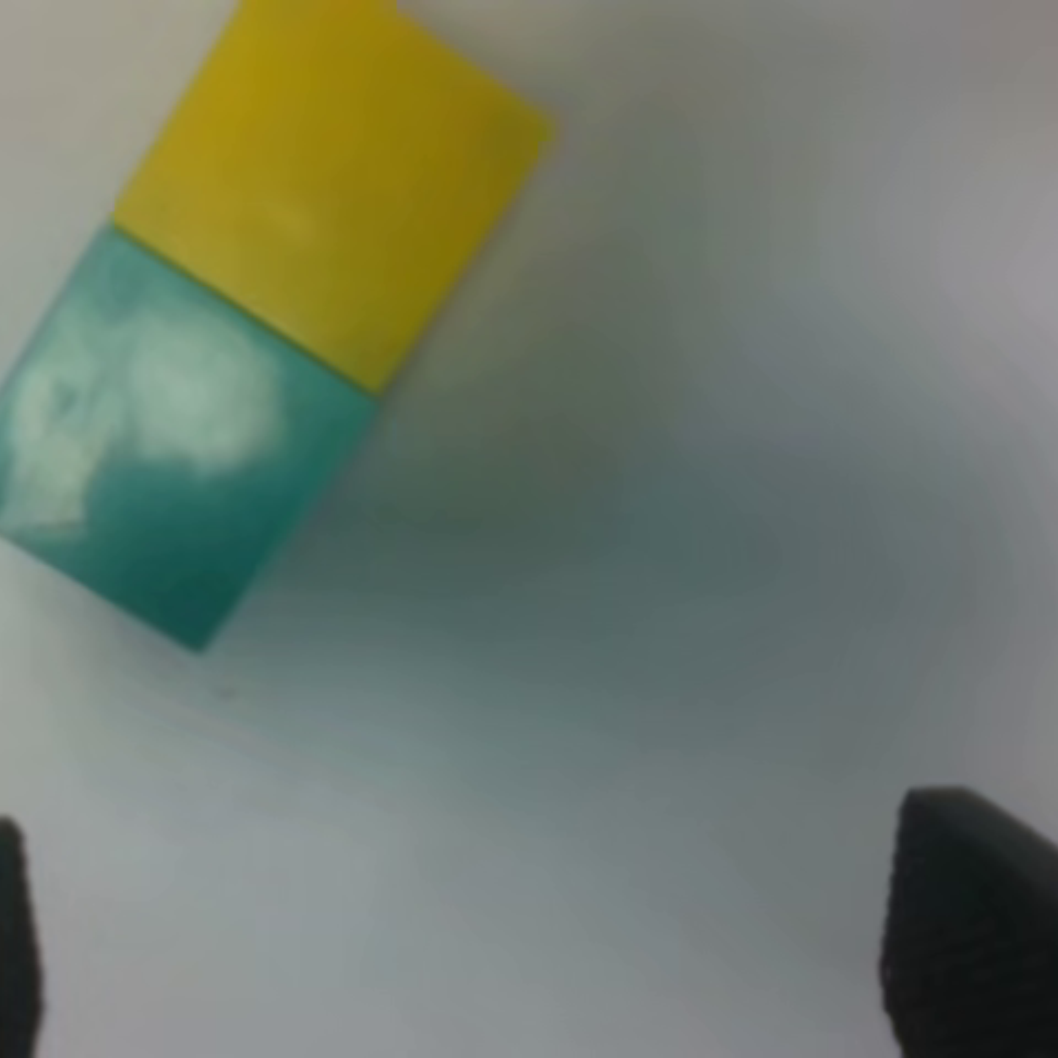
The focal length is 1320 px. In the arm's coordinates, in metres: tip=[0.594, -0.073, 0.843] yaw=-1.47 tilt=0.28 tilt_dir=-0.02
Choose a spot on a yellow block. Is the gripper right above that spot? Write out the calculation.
Yellow block: pixel (336, 166)
Going straight down, the gripper lands at: (403, 681)
Offset right in the picture: about -0.009 m
Offset up in the picture: about 0.073 m
Picture right, in the arm's axes = (cos(yaw), sin(yaw)) = (cos(-1.47), sin(-1.47)) = (0.101, -0.995)
Picture up, in the arm's axes = (-sin(yaw), cos(yaw)) = (0.995, 0.101)
Move = offset right * picture right + offset up * picture up = -0.009 * (0.101, -0.995) + 0.073 * (0.995, 0.101) = (0.072, 0.016) m
New position = tip + move = (0.594, -0.073) + (0.072, 0.016) = (0.666, -0.057) m
Length of the move = sqrt(0.072^2 + 0.016^2) = 0.074 m
Lined up (within 0.02 m)? 0.074 >= 0.02, so no
